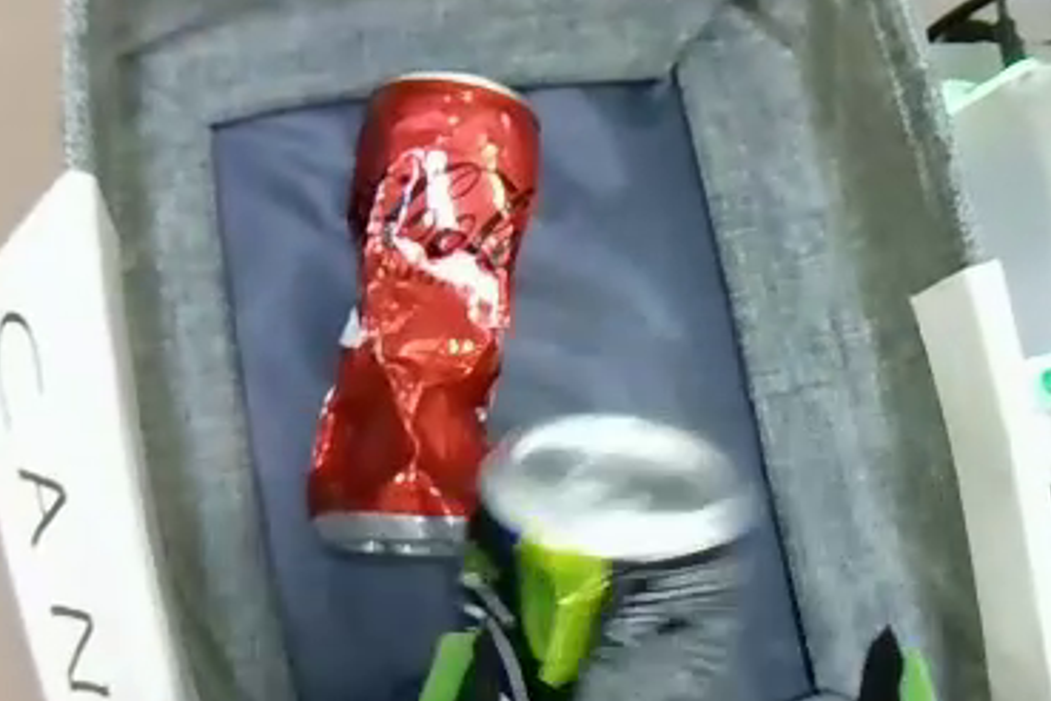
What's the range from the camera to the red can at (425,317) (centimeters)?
That's 26.4 cm.

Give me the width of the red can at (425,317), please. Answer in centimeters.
4.1 cm, roughly.

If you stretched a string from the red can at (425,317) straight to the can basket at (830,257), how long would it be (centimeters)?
Best guess: 13.5 cm.

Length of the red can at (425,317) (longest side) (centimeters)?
That's around 12.9 cm.

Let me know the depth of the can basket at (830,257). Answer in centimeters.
Estimated at 32.2 cm.

